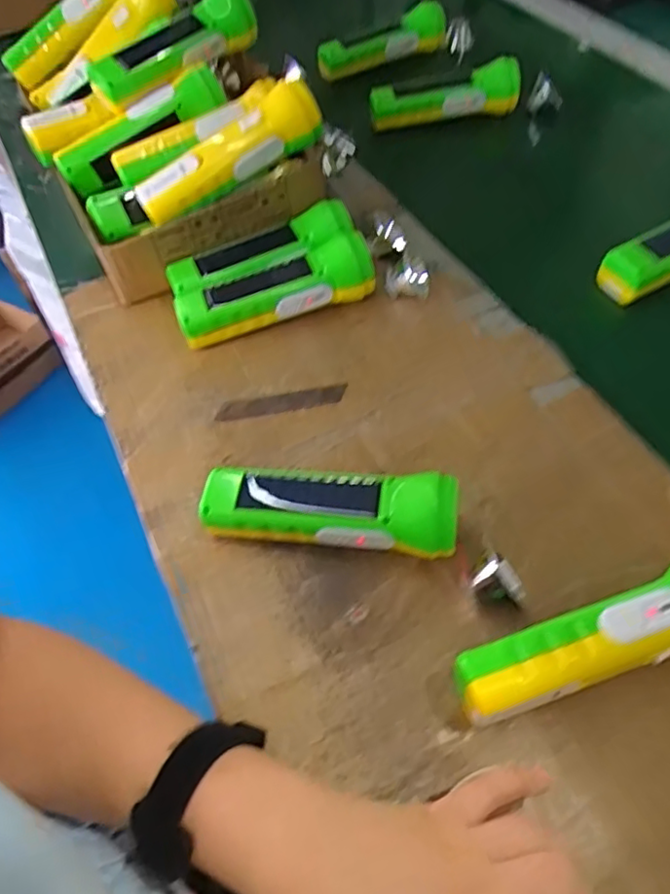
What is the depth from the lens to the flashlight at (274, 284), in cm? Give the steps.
Edge pixels: (181, 330), (372, 258)
True span across the line of sight ≈ 17.4 cm
Span in the image = sqrt((372 - 181)^2 + (330 - 258)^2) = 204 px
Focal length ≈ 610 px
Depth = focal length * true span / span in the image = 610 * 17.4 / 204 = 52.0 cm
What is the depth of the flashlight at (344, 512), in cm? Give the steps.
Edge pixels: (198, 509), (458, 516)
True span across the line of sight ≈ 16.7 cm
Span in the image = sqrt((458 - 198)^2 + (516 - 509)^2) = 260 px
Depth = focal length * true span / span in the image = 610 * 16.7 / 260 = 39.2 cm
